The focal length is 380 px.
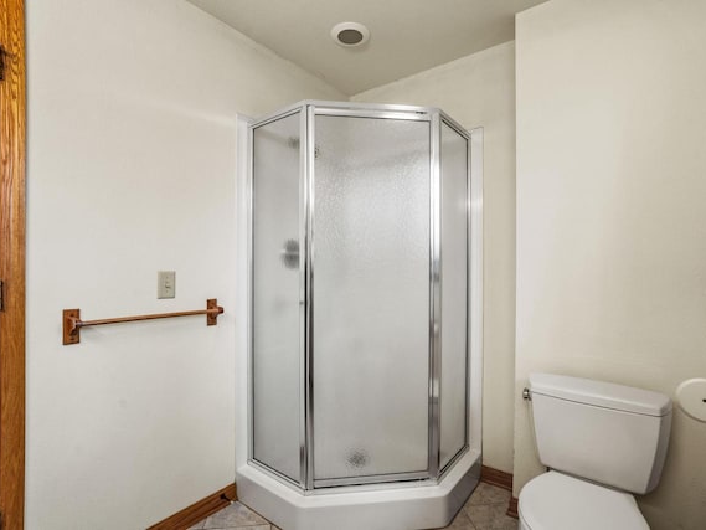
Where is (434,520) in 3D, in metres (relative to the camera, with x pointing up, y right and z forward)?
(-1.14, 0.36, 1.69)

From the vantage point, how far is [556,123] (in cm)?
168

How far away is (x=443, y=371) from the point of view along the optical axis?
188 cm

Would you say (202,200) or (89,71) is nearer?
(89,71)

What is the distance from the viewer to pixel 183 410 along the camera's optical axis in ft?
5.67

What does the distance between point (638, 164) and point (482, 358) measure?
3.92 feet

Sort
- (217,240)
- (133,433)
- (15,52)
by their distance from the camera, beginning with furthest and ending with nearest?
(217,240)
(133,433)
(15,52)

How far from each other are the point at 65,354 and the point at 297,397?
0.91 meters

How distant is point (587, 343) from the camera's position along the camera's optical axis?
63.3 inches

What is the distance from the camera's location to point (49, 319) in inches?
52.4

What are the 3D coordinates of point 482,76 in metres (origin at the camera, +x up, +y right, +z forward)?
(1.06, 0.72, 2.13)

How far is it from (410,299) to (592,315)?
765 mm

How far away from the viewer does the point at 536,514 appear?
1.20 meters

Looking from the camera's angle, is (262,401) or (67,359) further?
(262,401)

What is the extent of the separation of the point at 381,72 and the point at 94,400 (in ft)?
7.37

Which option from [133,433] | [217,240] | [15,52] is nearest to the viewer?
[15,52]

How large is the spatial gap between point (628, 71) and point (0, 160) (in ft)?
7.53

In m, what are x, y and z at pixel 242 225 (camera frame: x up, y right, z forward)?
(0.20, -0.57, 1.96)

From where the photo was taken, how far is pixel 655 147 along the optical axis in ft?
4.82

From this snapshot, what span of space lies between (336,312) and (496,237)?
1010 mm

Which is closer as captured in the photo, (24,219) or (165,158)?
(24,219)

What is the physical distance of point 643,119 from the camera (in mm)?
1489

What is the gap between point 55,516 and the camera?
4.43ft
